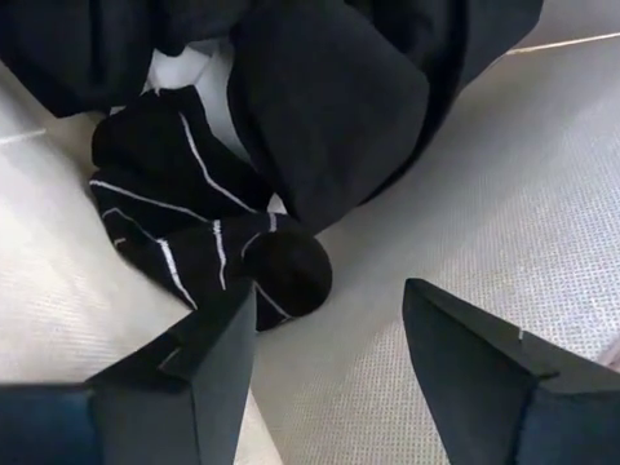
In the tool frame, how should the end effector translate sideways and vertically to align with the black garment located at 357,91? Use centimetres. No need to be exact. right by 2 cm / up by 5 cm
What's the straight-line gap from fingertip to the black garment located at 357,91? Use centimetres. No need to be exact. about 11 cm
